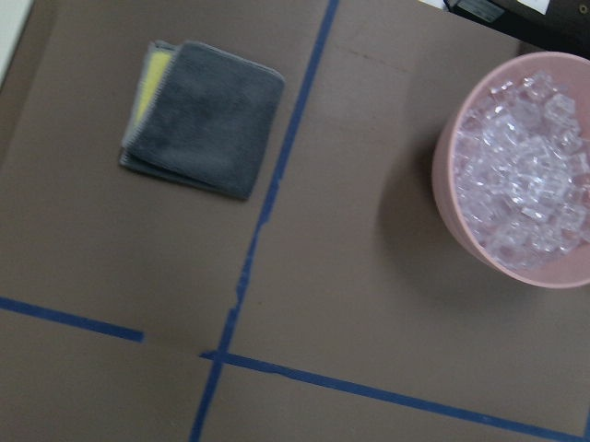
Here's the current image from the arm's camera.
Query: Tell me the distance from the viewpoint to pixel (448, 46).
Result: about 44.9 centimeters
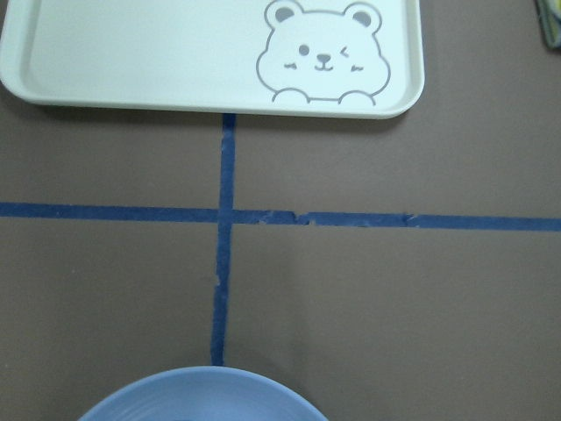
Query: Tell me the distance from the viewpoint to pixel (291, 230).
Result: about 27.9 centimeters
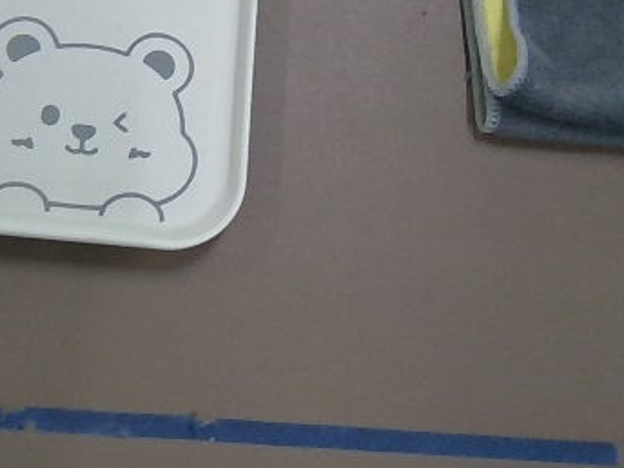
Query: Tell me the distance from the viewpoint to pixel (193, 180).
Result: about 36.9 centimeters
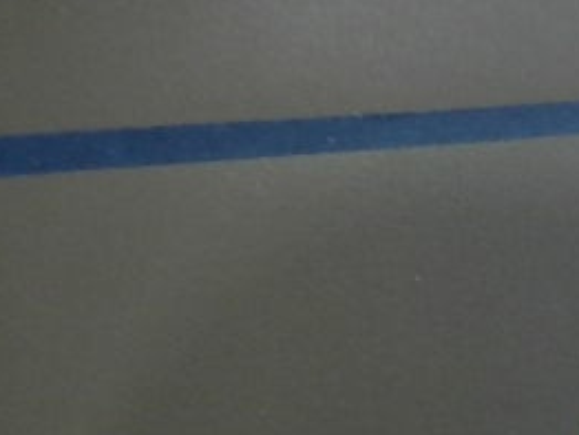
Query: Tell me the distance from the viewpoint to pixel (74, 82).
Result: about 21.5 centimeters
